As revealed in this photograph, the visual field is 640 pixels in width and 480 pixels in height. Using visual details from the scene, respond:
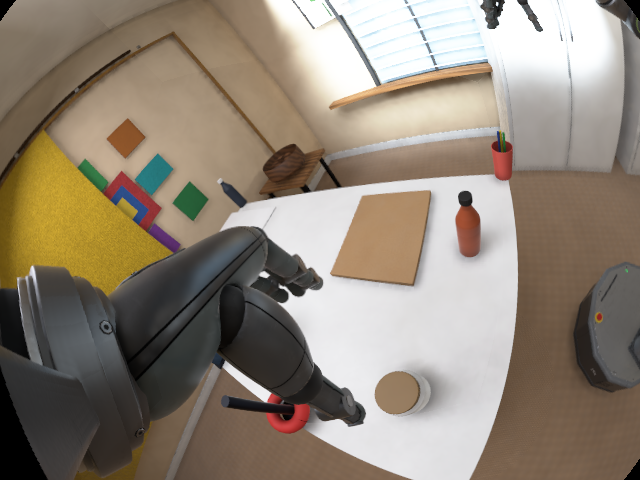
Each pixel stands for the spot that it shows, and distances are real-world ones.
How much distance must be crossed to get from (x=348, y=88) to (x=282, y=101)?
2.460 feet

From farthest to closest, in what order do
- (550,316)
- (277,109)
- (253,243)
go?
(277,109) → (550,316) → (253,243)

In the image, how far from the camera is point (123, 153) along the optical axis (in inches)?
44.17

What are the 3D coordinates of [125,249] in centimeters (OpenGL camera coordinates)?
(-127.4, -6.2, -115.8)

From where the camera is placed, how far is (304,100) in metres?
2.25

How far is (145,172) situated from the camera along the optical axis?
4.171ft

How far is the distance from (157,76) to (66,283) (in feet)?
7.00

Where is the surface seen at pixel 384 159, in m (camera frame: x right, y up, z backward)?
(0.677, 0.845, -2.291)

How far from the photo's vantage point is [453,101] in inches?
62.73

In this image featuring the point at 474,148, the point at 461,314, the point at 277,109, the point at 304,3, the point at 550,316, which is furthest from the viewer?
the point at 277,109

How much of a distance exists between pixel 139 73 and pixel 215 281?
6.951 feet

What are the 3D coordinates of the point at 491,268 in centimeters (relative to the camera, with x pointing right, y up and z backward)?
(41.1, -6.8, -45.3)

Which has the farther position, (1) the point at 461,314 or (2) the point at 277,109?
(2) the point at 277,109

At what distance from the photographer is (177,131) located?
1.43 meters

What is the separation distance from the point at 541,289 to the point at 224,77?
2.86 metres

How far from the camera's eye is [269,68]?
6.550 feet

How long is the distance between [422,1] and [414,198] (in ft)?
5.45

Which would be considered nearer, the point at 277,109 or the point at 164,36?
the point at 164,36

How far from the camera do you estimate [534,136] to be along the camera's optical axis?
1.01 meters

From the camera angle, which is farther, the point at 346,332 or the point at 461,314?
the point at 346,332

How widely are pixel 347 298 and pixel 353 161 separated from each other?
7.368ft

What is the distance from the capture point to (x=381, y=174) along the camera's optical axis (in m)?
2.17

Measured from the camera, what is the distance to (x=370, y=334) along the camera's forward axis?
53.6cm
